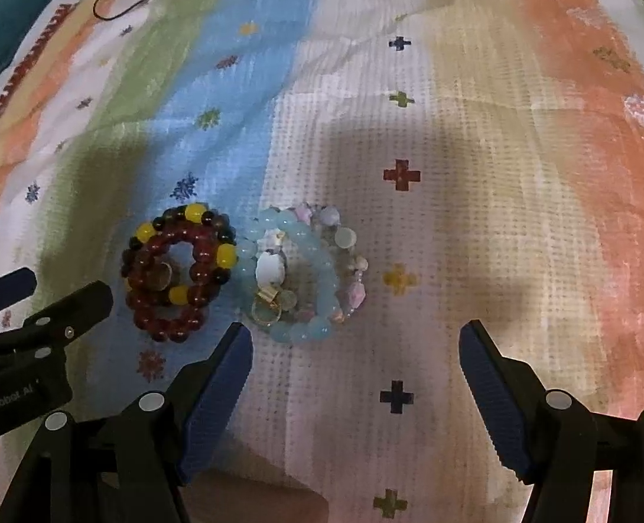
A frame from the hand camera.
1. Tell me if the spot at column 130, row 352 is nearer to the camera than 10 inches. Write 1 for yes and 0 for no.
1
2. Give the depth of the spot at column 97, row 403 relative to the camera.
7.5 inches
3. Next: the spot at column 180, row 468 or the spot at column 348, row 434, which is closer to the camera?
The spot at column 180, row 468
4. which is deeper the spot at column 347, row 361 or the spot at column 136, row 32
The spot at column 136, row 32
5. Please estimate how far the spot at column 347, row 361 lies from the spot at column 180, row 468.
4.4 inches
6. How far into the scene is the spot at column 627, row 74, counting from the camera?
7.3 inches
